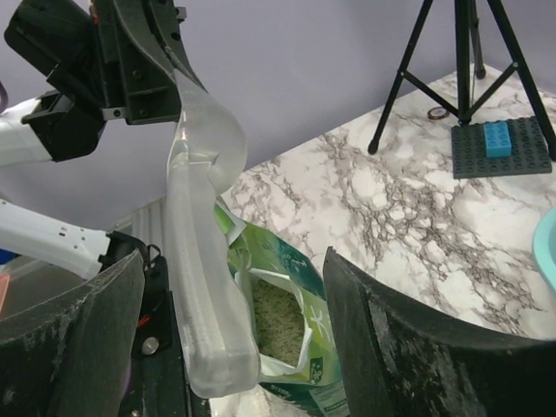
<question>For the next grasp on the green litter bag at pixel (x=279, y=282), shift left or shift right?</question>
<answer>From what I can see, right.</answer>
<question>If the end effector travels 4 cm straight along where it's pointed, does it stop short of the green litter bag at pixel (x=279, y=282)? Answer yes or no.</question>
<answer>yes</answer>
